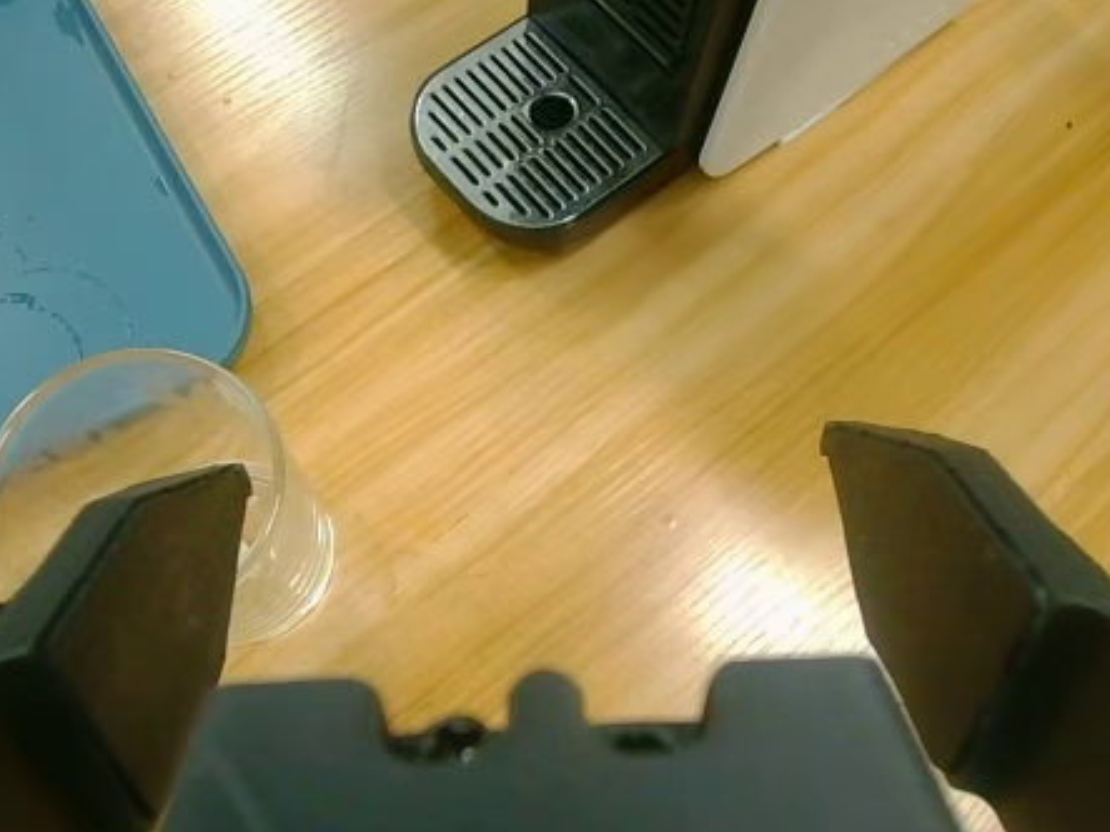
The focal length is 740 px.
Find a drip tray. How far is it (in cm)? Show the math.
Pixel: (522, 136)
Opposite edges: (452, 66), (592, 206)
Apparent size = √((592 − 452)² + (206 − 66)²) = 198 px
True size ≈ 8.0 cm
Distance = focal length × true size / apparent size = 740 × 8.0 / 198 = 29.9 cm
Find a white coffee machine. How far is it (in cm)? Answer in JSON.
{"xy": [712, 8], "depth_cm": 23.0}
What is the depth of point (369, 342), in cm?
28.7
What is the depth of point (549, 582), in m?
0.267
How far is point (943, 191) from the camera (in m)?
0.323
